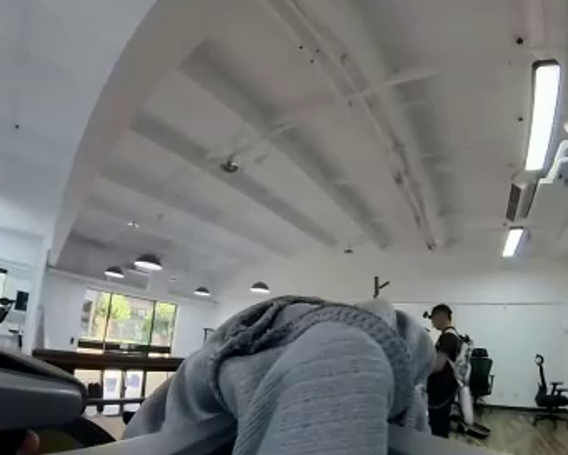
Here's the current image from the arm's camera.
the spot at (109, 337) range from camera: 6.8 metres
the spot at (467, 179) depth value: 3.3 metres
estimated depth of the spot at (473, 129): 2.5 metres
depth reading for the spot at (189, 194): 5.2 metres
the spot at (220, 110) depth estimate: 3.2 metres
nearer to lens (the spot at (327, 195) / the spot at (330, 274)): the spot at (327, 195)
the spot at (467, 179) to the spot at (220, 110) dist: 3.5 metres
